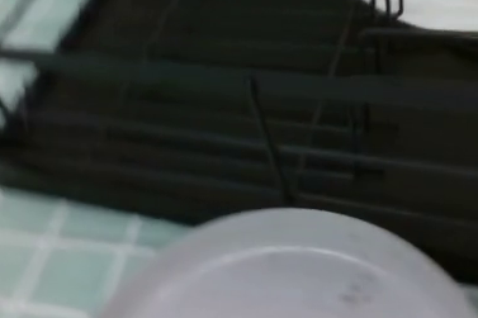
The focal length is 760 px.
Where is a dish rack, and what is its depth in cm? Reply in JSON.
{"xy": [256, 42], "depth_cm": 49.4}
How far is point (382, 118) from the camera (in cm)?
42.6
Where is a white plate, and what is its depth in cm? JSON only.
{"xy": [275, 299], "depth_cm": 36.0}
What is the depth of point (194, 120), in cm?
46.2
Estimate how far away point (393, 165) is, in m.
0.40
